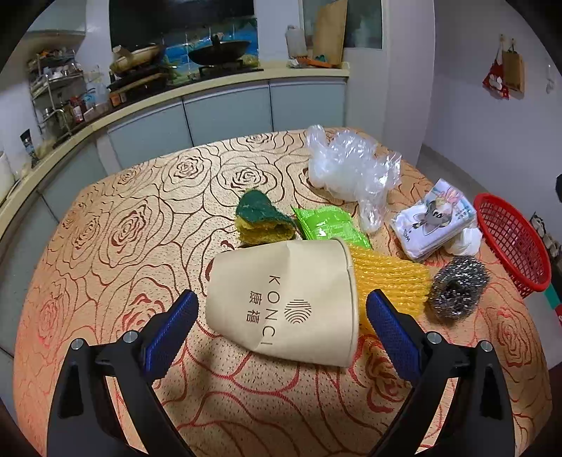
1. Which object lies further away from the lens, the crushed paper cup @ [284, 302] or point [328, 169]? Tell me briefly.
It's point [328, 169].
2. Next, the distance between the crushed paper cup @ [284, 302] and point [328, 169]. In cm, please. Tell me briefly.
They're about 13.9 cm apart.
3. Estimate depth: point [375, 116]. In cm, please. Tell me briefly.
I'd estimate 75.9 cm.
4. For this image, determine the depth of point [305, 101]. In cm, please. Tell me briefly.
Close to 84.1 cm.
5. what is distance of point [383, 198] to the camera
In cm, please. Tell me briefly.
19.4 cm, roughly.
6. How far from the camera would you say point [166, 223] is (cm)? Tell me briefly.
Point [166, 223] sits about 22.3 cm away.
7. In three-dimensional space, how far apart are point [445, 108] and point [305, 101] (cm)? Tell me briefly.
They're about 167.1 cm apart.
